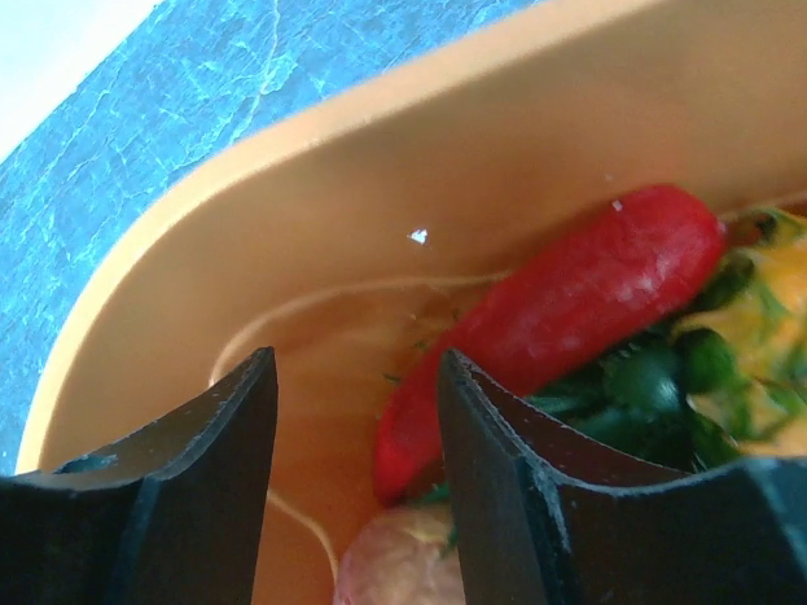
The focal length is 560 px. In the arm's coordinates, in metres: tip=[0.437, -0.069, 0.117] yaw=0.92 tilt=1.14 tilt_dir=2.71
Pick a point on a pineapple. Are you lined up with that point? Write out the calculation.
Pineapple: pixel (794, 332)
Going straight down, the gripper lands at: (412, 368)
Error right in the image ~ 0.097 m
Error up in the image ~ 0.002 m
Image right, in the arm's axes = (cos(yaw), sin(yaw)) = (cos(0.92), sin(0.92)) = (0.606, 0.796)
Image up, in the arm's axes = (-sin(yaw), cos(yaw)) = (-0.796, 0.606)
Move = error right * image right + error up * image up = 0.097 * (0.606, 0.796) + 0.002 * (-0.796, 0.606) = (0.057, 0.078) m
Target = tip + move = (0.437, -0.069) + (0.057, 0.078) = (0.494, 0.009) m
Length of the move = sqrt(0.057**2 + 0.078**2) = 0.097 m
Lined up (within 0.02 m)? 0.097 >= 0.02, so no
